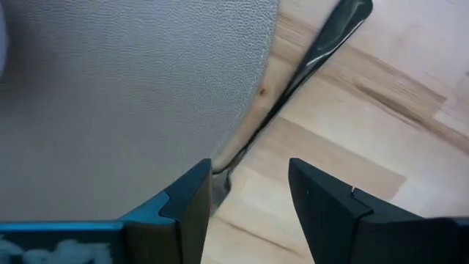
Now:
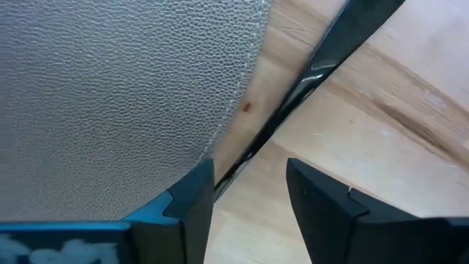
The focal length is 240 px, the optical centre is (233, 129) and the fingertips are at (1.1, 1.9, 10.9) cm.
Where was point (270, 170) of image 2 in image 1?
[281, 138]
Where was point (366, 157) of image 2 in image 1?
[353, 126]
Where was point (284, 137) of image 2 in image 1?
[290, 113]
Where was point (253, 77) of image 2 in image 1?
[265, 71]
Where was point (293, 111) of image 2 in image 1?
[295, 93]
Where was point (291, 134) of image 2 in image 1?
[294, 111]
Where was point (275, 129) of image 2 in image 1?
[282, 107]
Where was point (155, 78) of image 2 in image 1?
[198, 73]
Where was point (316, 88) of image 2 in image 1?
[311, 76]
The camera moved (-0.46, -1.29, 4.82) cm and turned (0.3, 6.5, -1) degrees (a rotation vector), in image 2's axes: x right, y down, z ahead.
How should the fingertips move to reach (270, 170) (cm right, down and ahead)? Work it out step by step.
Match in image 1: (281, 138)
Lens distortion: small
Without the rotation = (281, 138) rotated by (-0.3, -6.5, 1) degrees = (253, 140)
Shift in y = 140 − 170 = -30 px
Pixels from centre = 140 − 129 = 11 px
Depth = (focal length × move down − pixels from centre × move ahead) / shift = (240 × (-1.29) − 11 × 4.82) / (-30) = (-309.6 − 53.02) / (-30) = -362.62 / (-30) = 12.1 cm
Right of the camera = (x − centre x) × depth / focal length = (270 − 233) × 12.1 / 240 = 1.9 cm
Down from the camera = (y − centre y) × depth / focal length = (170 − 129) × 12.1 / 240 = 2.1 cm
From the fingertips = (right, down, depth) − fingertips = (1.9, 2.1, 12.1) − (1.1, 1.9, 10.9) = (0.8, 0.2, 1.2) cm
Would the fingertips close on that exact spot? maybe
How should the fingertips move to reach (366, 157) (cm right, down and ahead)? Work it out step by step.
Match in image 1: (353, 126)
Lens distortion: small
Without the rotation = (353, 126) rotated by (-0.3, -6.5, 1) degrees = (321, 129)
Shift in x = 321 − 366 = -45 px
Pixels from centre = 321 − 233 = 88 px
Depth = (focal length × move right − pixels from centre × move ahead) / shift = (240 × (-0.46) − 88 × 4.82) / (-45) = (-110.4 − 424.16) / (-45) = -534.56 / (-45) = 11.9 cm
Right of the camera = (x − centre x) × depth / focal length = (366 − 233) × 11.9 / 240 = 6.6 cm
Down from the camera = (y − centre y) × depth / focal length = (157 − 129) × 11.9 / 240 = 1.4 cm
From the fingertips = (right, down, depth) − fingertips = (6.6, 1.4, 11.9) − (1.1, 1.9, 10.9) = (5.5, -0.5, 1.0) cm
Would the fingertips close on that exact spot? no
